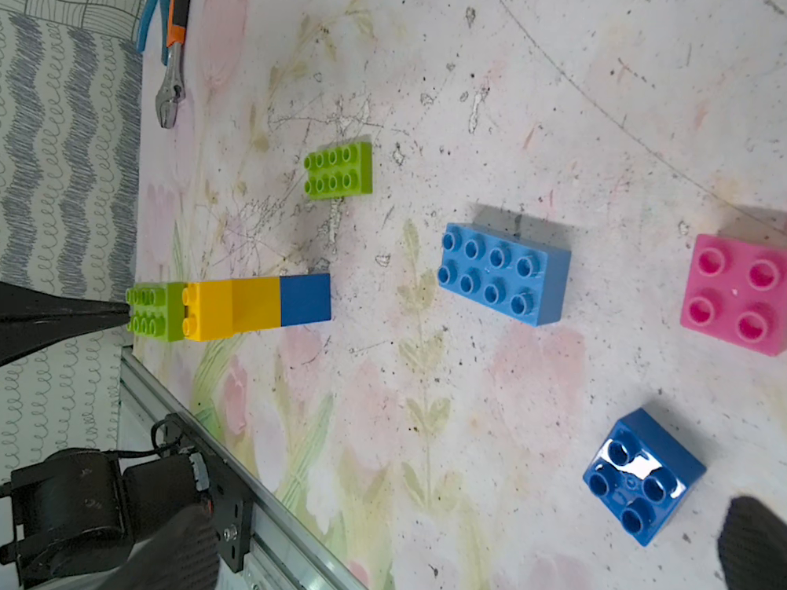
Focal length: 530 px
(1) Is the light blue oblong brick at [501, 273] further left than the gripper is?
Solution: no
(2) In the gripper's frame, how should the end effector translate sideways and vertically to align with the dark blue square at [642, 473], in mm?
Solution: right 67 mm; down 77 mm
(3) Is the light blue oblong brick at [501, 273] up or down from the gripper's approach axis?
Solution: down
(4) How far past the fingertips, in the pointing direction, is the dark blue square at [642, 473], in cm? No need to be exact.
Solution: 8 cm
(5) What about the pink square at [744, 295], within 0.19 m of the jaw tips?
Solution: yes
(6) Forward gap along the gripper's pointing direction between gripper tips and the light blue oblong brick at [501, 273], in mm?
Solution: 150 mm
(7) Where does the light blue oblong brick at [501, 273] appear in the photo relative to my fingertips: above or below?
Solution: above
